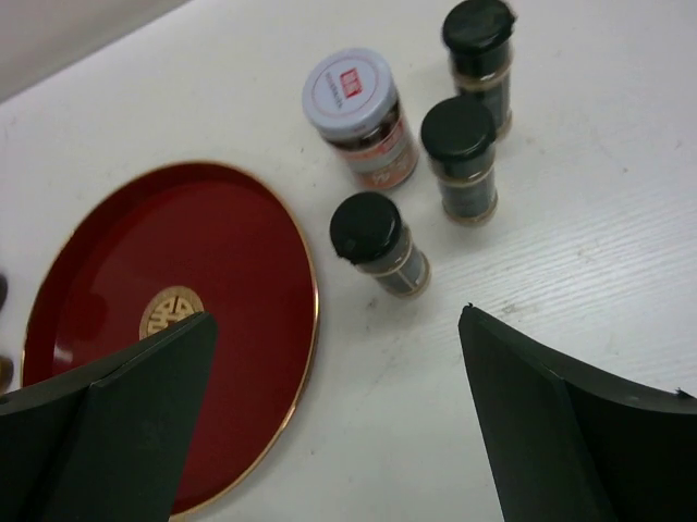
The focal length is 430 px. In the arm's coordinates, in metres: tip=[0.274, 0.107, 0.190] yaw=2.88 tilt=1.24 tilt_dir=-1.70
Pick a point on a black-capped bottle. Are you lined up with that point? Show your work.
Black-capped bottle: pixel (371, 236)
Spot straight below the gripper: (431, 370)
Gap right in the picture ~ -0.006 m
Gap up in the picture ~ 0.058 m
Picture right, in the arm's axes = (cos(yaw), sin(yaw)) = (cos(2.88), sin(2.88)) = (-0.966, 0.259)
Picture up, in the arm's axes = (-sin(yaw), cos(yaw)) = (-0.259, -0.966)
Move = gap right * picture right + gap up * picture up = -0.006 * (-0.966, 0.259) + 0.058 * (-0.259, -0.966) = (-0.009, -0.058) m
Target = tip + move = (0.274, 0.107) + (-0.009, -0.058) = (0.265, 0.049) m
Length of the move = sqrt((-0.009)**2 + (-0.058)**2) = 0.059 m
Lined up (within 0.02 m)? 0.059 >= 0.02, so no
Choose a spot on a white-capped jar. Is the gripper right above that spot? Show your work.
White-capped jar: pixel (352, 106)
Spot straight below the gripper: (431, 370)
Gap right in the picture ~ -0.018 m
Gap up in the picture ~ 0.153 m
Picture right, in the arm's axes = (cos(yaw), sin(yaw)) = (cos(2.88), sin(2.88)) = (-0.966, 0.259)
Picture up, in the arm's axes = (-sin(yaw), cos(yaw)) = (-0.259, -0.966)
Move = gap right * picture right + gap up * picture up = -0.018 * (-0.966, 0.259) + 0.153 * (-0.259, -0.966) = (-0.022, -0.152) m
Target = tip + move = (0.274, 0.107) + (-0.022, -0.152) = (0.252, -0.045) m
Length of the move = sqrt((-0.022)**2 + (-0.152)**2) = 0.154 m
Lined up (within 0.02 m)? 0.154 >= 0.02, so no
